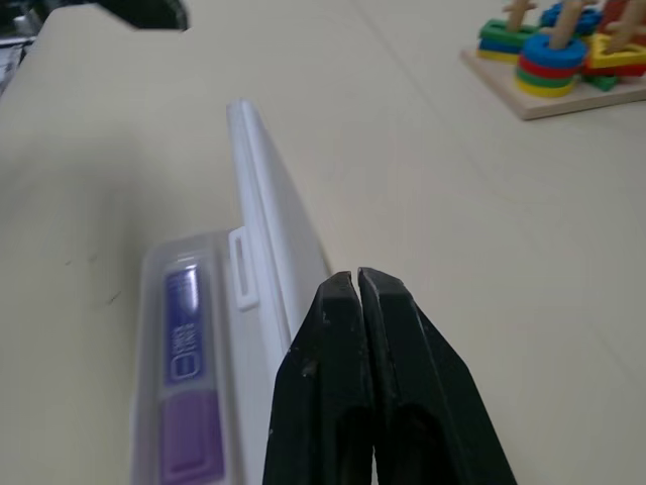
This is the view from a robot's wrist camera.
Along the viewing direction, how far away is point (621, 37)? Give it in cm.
33.5 centimetres
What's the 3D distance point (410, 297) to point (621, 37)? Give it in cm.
39.7 centimetres
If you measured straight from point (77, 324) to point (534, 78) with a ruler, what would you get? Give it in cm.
39.3 centimetres
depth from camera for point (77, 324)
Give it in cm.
22.2 centimetres
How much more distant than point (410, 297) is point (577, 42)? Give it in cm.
25.9 centimetres
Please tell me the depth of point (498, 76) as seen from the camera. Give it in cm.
37.2 centimetres
